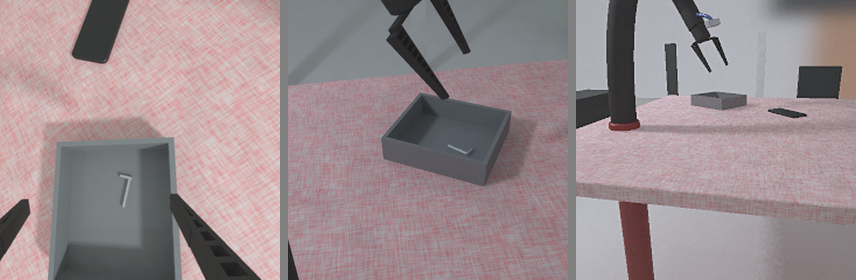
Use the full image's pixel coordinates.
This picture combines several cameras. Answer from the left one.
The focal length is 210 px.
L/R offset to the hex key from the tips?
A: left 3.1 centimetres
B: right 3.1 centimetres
B
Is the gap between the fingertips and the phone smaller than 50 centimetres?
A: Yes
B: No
A
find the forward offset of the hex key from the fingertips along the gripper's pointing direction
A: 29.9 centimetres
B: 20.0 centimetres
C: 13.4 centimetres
C
